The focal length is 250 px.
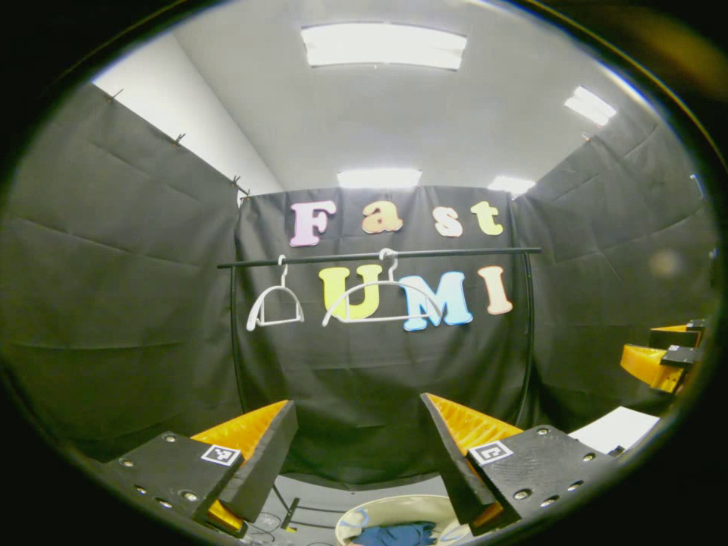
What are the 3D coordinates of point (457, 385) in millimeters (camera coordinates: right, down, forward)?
(474, 630, 1023)

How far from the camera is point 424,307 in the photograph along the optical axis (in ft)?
3.821

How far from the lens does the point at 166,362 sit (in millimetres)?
668

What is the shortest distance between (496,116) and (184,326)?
10.149 feet

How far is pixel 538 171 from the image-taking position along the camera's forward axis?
2.285 m

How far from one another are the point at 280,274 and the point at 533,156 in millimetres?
3083

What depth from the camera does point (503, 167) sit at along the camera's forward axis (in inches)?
96.76

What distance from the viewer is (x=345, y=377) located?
1.026 meters

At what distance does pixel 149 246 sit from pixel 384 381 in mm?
1241

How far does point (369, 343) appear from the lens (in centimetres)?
109.0

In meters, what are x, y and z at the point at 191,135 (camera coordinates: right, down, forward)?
(-1.254, -1.177, 1.166)

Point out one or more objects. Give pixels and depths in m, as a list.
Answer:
- clothes rail [380,256]: 0.623 m

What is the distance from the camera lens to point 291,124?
6.632 feet

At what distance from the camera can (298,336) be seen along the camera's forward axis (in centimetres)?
111.3

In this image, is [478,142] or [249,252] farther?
[478,142]

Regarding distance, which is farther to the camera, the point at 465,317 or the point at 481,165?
the point at 481,165

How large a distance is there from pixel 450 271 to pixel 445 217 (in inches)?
15.63

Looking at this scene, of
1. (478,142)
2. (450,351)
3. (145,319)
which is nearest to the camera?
(145,319)
